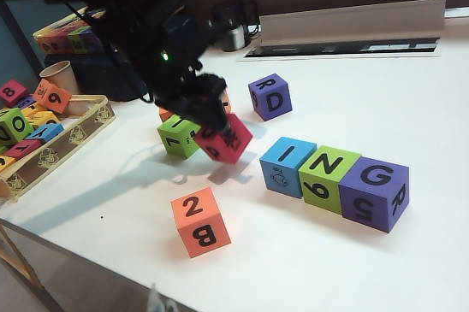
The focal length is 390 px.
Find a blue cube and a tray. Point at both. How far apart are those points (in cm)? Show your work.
Blue cube: at (287, 165), depth ≈ 44.7 cm
Tray: at (50, 156), depth ≈ 71.2 cm
Offset in the image plane ≈ 37.4 cm
Depth offset = 71.2 - 44.7 = 26.5 cm
Distance = sqrt(offset in the image plane^2 + depth offset^2) = sqrt(37.4^2 + 26.5^2) = 45.8 cm
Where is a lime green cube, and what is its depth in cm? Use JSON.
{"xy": [329, 178], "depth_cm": 41.1}
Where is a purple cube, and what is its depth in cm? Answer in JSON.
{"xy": [375, 192], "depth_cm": 37.7}
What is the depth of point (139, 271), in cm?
45.6
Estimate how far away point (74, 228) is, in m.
0.56
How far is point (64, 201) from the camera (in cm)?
62.4
